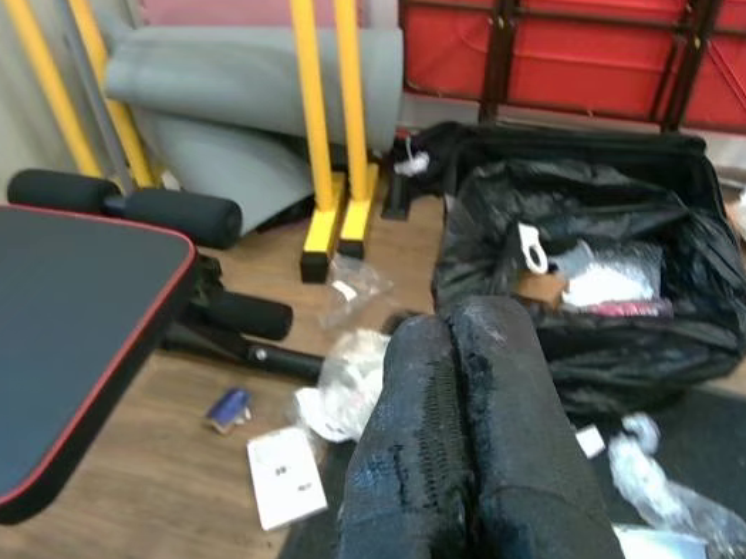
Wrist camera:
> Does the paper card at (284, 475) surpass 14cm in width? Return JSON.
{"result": false}
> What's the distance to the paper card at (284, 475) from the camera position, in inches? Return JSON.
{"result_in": 34.7}
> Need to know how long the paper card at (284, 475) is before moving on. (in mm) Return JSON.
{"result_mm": 146}
